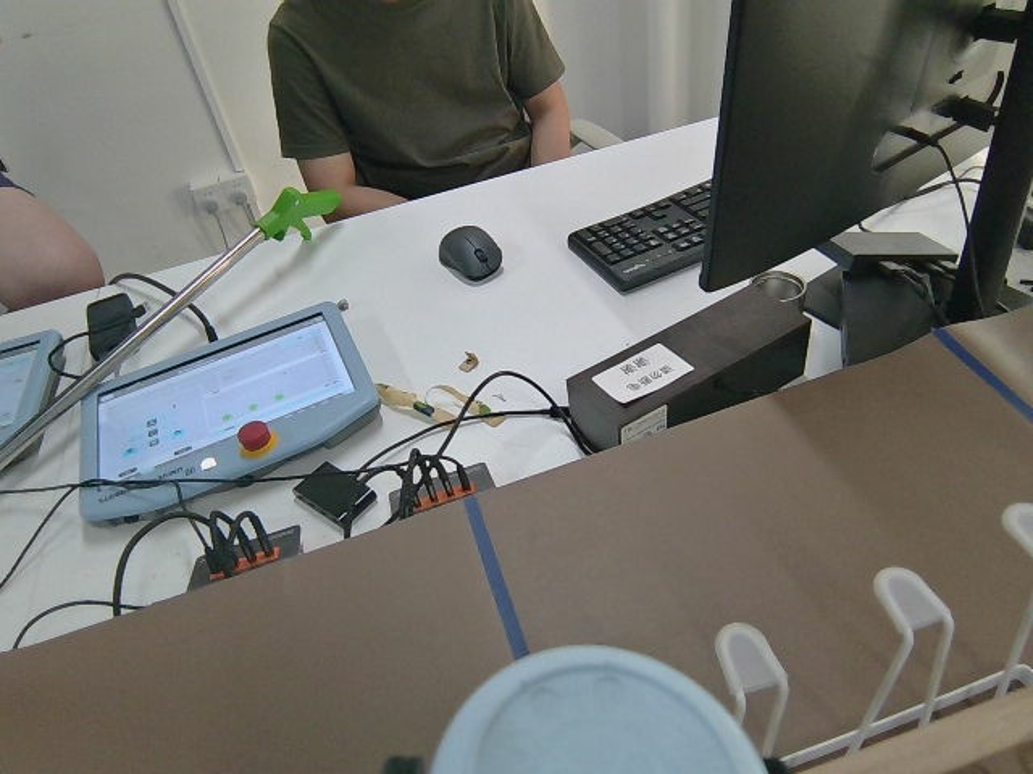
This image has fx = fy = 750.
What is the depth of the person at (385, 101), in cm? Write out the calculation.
True size ~ 50.5 cm
Edges: (276, 115), (560, 81)
Size in the image = sqrt((560 - 276)**2 + (115 - 81)**2) = 286 px
Depth = focal length * true size / size in the image = 750 * 50.5 / 286 = 132.4 cm
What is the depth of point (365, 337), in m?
0.888
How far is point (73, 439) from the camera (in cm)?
81.4
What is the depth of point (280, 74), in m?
1.222
